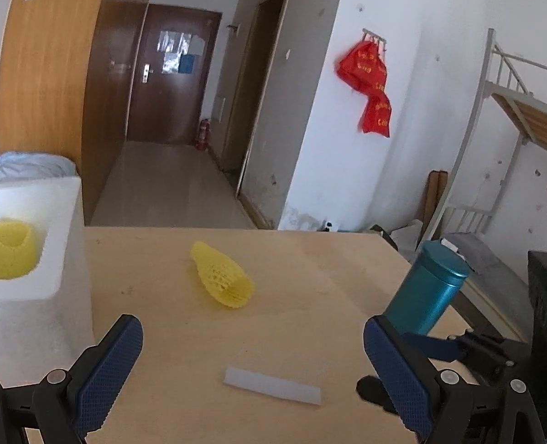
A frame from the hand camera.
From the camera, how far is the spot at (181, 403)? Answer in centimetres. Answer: That's 21.8 cm.
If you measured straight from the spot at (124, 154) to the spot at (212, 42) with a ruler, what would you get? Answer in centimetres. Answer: approx 191.4 cm
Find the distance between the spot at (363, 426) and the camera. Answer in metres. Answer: Somewhere near 0.235 m.
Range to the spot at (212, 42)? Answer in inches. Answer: Roughly 125.3 in.
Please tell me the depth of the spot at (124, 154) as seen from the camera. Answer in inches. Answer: Approximately 116.6 in.
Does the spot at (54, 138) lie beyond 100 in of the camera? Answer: nope
